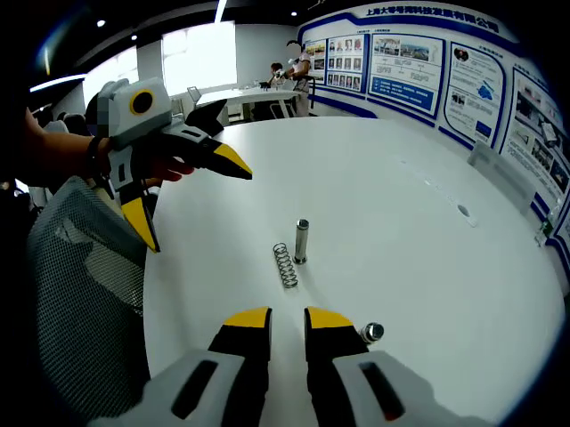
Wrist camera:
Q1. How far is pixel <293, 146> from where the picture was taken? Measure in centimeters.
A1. 45.7 centimeters from the camera.

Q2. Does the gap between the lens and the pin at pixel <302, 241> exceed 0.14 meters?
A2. yes

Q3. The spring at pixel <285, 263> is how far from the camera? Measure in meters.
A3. 0.200 meters from the camera.

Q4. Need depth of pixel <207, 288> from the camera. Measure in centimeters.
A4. It's roughly 18.0 centimeters from the lens.

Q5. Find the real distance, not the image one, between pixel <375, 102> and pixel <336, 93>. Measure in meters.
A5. Looks like 1.038 meters.

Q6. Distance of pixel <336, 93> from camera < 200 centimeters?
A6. no

